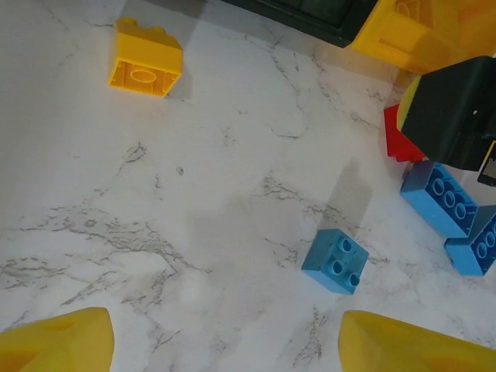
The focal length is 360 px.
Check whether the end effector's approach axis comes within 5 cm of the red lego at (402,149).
Nope.
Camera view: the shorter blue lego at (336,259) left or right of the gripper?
Right.
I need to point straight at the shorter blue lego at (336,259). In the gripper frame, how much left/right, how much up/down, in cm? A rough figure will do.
Right 7 cm; down 6 cm.
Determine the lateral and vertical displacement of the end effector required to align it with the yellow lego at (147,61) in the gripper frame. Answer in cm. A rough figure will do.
Left 4 cm; up 5 cm.
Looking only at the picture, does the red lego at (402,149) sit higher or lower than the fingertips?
Higher.
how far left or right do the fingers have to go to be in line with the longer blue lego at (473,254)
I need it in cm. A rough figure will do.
Right 20 cm.
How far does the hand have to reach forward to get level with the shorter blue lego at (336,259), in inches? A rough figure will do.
Approx. 5 in.
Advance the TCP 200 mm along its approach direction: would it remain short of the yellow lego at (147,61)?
Nope.
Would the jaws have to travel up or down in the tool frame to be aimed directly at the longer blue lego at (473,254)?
Down.
